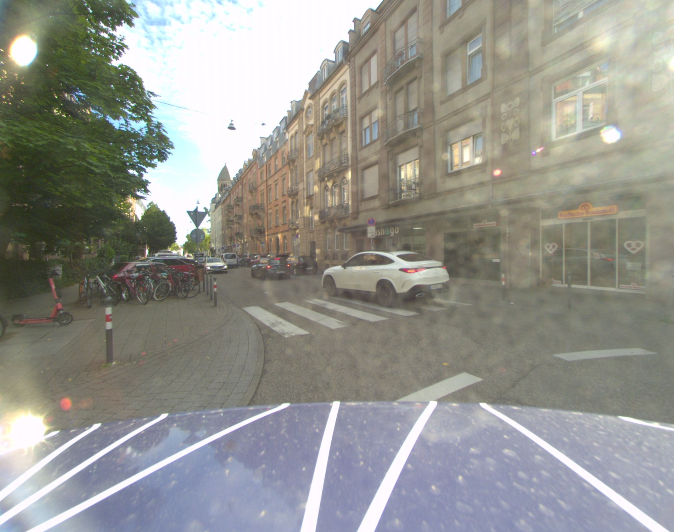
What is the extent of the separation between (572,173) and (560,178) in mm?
326

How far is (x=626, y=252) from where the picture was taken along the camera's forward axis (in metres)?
8.28

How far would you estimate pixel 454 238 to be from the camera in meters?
12.8

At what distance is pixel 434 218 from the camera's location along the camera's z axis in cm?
1252

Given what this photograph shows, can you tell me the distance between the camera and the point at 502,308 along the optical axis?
809 centimetres

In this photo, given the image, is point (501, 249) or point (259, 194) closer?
point (501, 249)

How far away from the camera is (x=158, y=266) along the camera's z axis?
12309mm

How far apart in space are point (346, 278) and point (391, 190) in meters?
9.14

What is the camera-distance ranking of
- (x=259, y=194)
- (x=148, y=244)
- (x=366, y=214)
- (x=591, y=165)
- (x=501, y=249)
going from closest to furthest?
(x=591, y=165)
(x=501, y=249)
(x=366, y=214)
(x=259, y=194)
(x=148, y=244)

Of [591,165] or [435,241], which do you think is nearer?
[591,165]

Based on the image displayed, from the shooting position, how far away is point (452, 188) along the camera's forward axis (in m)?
13.0

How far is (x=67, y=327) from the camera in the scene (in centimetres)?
626

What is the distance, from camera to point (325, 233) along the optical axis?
24.7 meters

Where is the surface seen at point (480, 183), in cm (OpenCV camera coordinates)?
(596, -345, 1181)

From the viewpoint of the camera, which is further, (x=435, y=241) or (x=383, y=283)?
(x=435, y=241)

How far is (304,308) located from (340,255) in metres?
13.9

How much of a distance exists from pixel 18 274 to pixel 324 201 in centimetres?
1847

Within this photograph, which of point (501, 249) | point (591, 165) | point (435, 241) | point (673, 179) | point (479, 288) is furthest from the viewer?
point (435, 241)

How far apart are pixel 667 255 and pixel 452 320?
19.1ft

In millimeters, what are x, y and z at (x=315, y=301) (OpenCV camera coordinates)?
(-750, 1251, 10154)

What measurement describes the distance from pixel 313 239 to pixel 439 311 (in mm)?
20062

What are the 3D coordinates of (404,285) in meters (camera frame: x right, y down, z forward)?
(1.73, 0.49, 7.36)

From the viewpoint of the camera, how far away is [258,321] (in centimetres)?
761
